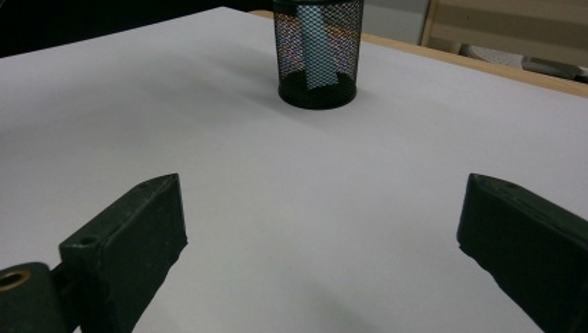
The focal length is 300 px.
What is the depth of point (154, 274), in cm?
7.2
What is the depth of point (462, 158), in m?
0.232
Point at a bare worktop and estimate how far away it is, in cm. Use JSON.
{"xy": [208, 125], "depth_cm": 27.7}
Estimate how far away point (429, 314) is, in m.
0.144
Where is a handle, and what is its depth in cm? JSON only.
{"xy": [315, 47], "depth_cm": 25.8}
